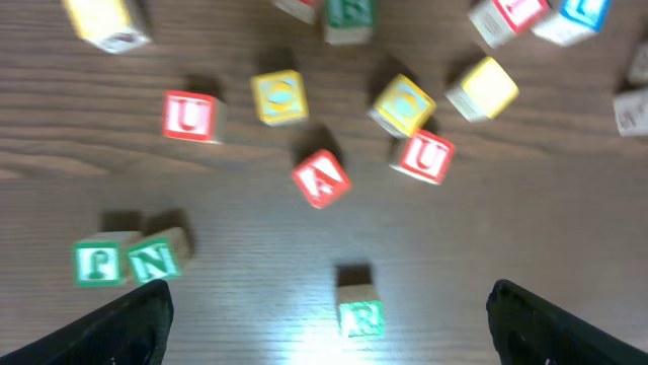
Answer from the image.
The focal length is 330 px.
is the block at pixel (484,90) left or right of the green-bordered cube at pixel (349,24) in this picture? right
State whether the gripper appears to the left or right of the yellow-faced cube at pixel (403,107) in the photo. left
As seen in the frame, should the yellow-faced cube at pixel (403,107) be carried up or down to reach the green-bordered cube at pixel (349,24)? up
